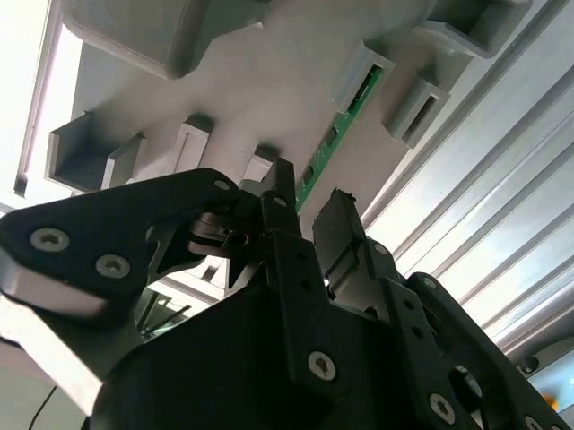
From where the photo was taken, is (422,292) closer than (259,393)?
No

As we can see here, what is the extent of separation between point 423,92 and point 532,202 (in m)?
0.133

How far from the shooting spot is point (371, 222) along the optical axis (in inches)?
10.62

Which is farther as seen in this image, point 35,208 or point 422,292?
point 422,292

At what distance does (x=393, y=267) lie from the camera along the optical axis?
0.396 feet

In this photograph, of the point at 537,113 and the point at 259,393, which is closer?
the point at 259,393

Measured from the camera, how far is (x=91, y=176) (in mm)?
223

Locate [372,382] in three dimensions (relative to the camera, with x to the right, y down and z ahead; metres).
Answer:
(0.018, 0.036, 0.075)

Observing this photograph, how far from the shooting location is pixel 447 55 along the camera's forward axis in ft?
0.659

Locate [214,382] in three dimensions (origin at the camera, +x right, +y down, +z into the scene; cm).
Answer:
(-1.2, 3.0, 6.2)

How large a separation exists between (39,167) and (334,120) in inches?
8.53

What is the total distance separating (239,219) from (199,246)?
0.050ft

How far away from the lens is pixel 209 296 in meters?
0.321

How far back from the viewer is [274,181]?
0.136 meters

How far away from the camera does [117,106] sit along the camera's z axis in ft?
0.737

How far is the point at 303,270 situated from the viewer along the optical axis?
89 mm

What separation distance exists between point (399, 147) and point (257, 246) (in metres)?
0.158
